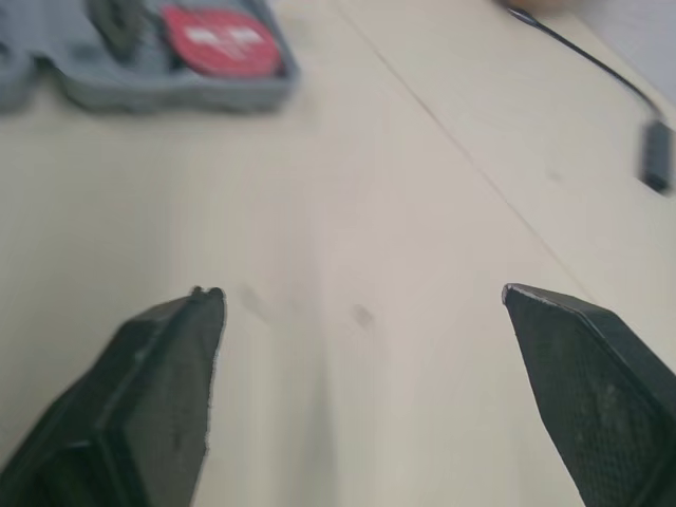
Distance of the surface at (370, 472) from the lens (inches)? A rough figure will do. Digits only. 6
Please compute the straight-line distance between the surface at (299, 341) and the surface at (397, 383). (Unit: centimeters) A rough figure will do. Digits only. 4
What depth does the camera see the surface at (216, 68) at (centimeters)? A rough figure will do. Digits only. 22
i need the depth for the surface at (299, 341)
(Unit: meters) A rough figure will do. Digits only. 0.16
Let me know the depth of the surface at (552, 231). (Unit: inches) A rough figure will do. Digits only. 10
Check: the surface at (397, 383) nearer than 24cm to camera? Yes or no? Yes
